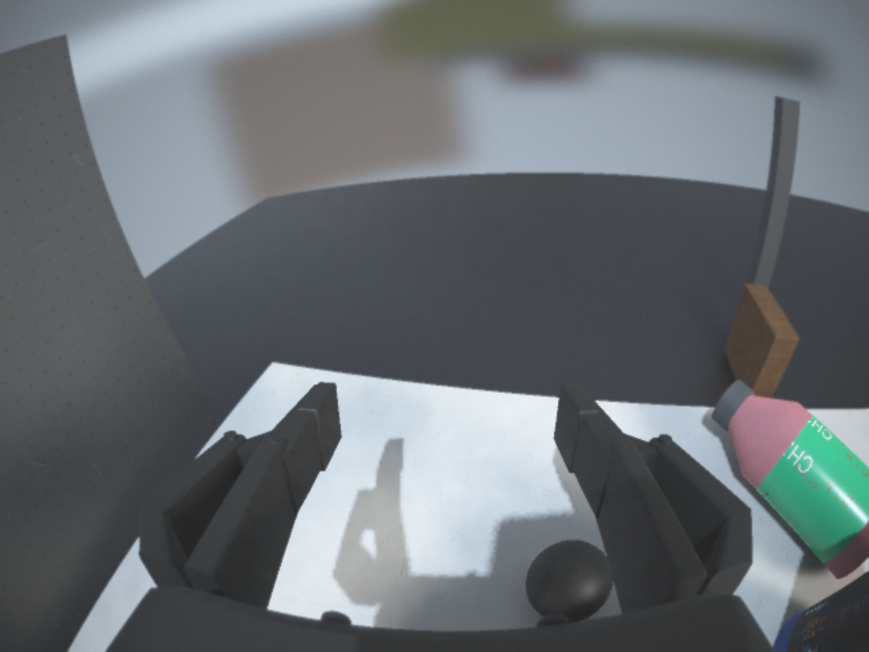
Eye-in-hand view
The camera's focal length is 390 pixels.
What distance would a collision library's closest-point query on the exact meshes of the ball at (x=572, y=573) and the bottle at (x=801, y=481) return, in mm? 98 millimetres
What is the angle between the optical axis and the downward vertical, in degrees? 55°
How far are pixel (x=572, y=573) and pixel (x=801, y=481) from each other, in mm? 130 millimetres
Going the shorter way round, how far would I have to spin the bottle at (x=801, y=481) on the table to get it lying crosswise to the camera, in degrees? 69°
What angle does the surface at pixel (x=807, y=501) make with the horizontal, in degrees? 70°
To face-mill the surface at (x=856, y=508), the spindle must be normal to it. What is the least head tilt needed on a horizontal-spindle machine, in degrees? 54°
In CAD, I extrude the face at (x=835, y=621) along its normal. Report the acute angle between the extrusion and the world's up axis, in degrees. 90°
